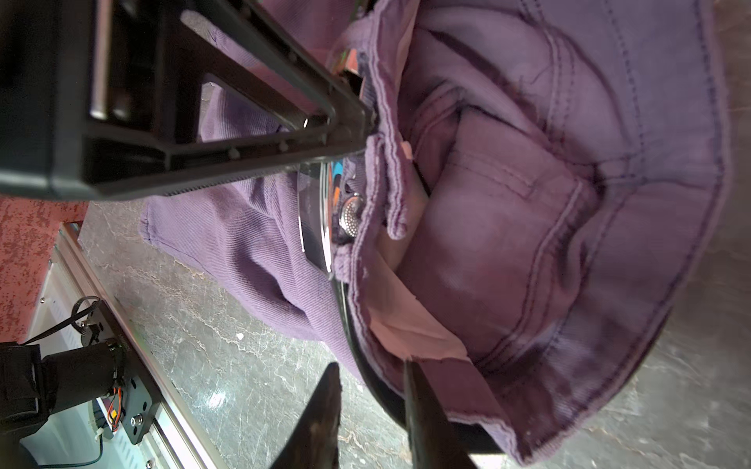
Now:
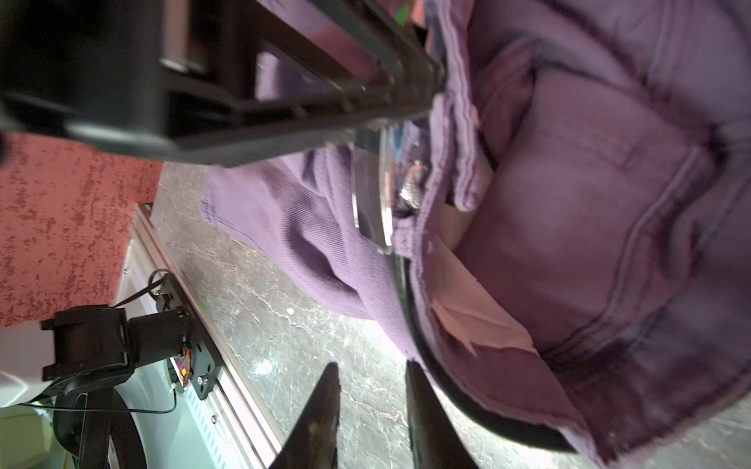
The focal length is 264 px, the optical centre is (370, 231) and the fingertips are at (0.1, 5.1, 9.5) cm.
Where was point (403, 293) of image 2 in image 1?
[344, 315]
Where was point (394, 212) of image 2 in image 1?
[334, 239]
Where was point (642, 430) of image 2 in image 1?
[551, 425]
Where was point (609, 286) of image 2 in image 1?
[523, 298]
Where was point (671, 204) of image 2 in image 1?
[565, 228]
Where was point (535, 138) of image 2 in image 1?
[458, 172]
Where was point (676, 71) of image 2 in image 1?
[567, 119]
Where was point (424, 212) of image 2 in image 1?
[358, 241]
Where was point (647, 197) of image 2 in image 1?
[547, 222]
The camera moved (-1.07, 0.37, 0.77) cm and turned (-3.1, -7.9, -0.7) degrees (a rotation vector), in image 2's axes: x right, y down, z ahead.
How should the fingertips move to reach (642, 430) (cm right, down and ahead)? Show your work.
Match in image 1: (551, 425)
Lens distortion: small
Without the rotation = (551, 425) rotated by (3.1, 7.9, 0.7) degrees = (599, 426)
Disparity in x = 599 - 642 = -43 px
Pixels from centre = 599 - 370 = 229 px
Depth = (focal length * move right - pixels from centre * move ahead) / disparity = (264 * (-1.07) - 229 * 0.77) / (-43) = (-282.48 - 176.33) / (-43) = -458.81 / (-43) = 10.7 cm
Right of the camera ~ 11.1 cm
Down from the camera ~ 7.5 cm
Offset = (right, down, depth) - fingertips = (11.1, 7.5, 10.7) - (0.1, 5.1, 9.5) = (11.0, 2.4, 1.2) cm
Between the fingers? no
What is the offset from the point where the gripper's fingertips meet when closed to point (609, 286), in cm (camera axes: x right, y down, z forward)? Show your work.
Match in image 1: (523, 298)
Lens distortion: small
Without the rotation = (523, 298) rotated by (3.1, 7.9, 0.7) degrees = (573, 291)
Disparity in x = 573 - 609 = -36 px
Pixels from centre = 573 - 370 = 203 px
Depth = (focal length * move right - pixels from centre * move ahead) / disparity = (264 * (-1.07) - 203 * 0.77) / (-36) = (-282.48 - 156.31) / (-36) = -438.79 / (-36) = 12.2 cm
Right of the camera ~ 11.1 cm
Down from the camera ~ 2.4 cm
Offset = (right, down, depth) - fingertips = (11.1, 2.4, 12.2) - (0.1, 5.1, 9.5) = (11.0, -2.7, 2.7) cm
Between the fingers? no
